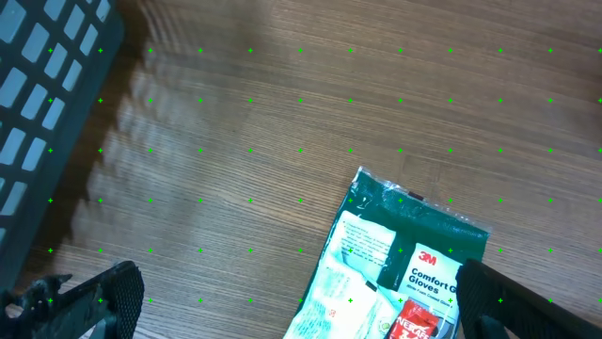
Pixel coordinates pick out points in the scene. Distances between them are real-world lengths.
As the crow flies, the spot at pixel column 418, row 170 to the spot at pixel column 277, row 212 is 5.7 inches.
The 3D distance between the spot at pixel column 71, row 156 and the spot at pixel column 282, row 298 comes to 9.6 inches.
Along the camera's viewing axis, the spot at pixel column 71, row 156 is 11.6 inches out.
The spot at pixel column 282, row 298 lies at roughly 10.7 inches from the camera.
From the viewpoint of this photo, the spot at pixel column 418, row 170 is 12.0 inches away.
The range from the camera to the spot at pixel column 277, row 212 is 11.4 inches.
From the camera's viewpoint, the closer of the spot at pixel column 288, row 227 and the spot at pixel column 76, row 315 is the spot at pixel column 76, row 315.
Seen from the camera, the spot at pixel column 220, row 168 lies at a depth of 11.7 inches.
